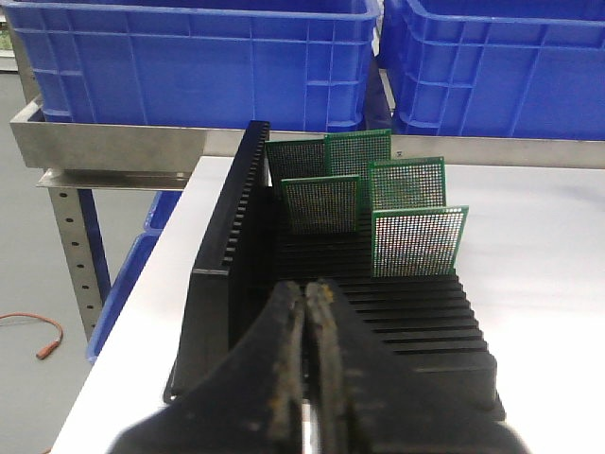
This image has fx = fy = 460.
The spot at pixel [252, 297] — depth in centimetres?
Answer:
Looks like 33.9 centimeters.
From this vantage point, how far off is the spot at pixel [363, 226] in centimetres?
Answer:
About 41.1 centimeters from the camera.
Who's farther from the camera here, the spot at pixel [257, 324] or the spot at pixel [431, 131]?
Answer:
the spot at pixel [431, 131]
checking depth order, the spot at pixel [14, 327] or the spot at pixel [180, 114] nearer the camera?
Answer:
The spot at pixel [180, 114] is closest.
Depth to the spot at pixel [478, 113], please. (in centimetres)
Answer:
Depth: 58.5 centimeters.
How far apart, point to point, are the spot at pixel [180, 114] and the spot at pixel [257, 324] in centimetres?
Answer:
53.4 centimeters or so.
